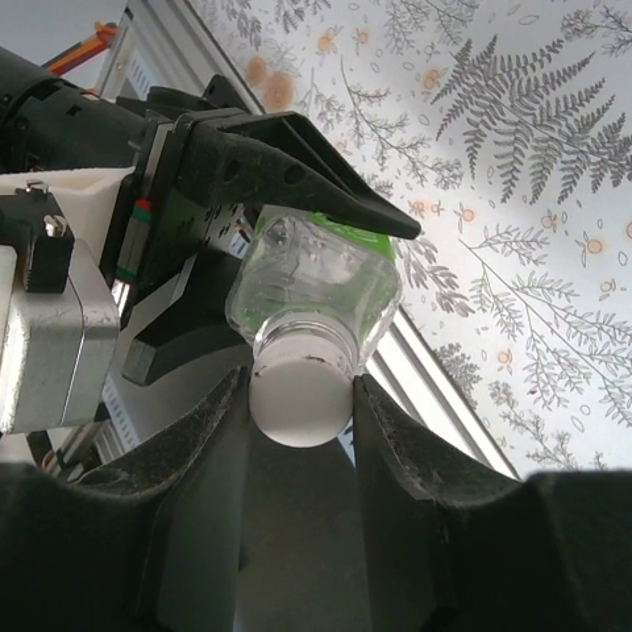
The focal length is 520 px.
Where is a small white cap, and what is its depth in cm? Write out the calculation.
Pixel: (300, 385)
Edge pixels: (300, 332), (300, 447)
Size in the image = 447 − 332 = 115 px
Actual size ≈ 3.3 cm
Distance = focal length × actual size ÷ size in the image = 520 × 3.3 ÷ 115 = 14.9 cm
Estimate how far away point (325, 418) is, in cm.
14.3
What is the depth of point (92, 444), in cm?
83.3
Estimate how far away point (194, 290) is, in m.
0.219
